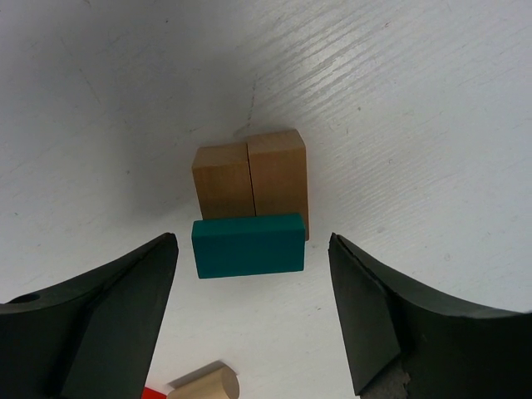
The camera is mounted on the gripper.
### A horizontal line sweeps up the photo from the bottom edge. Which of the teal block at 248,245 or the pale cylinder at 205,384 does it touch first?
the pale cylinder

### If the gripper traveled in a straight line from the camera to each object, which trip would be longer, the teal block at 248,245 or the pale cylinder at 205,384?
the pale cylinder

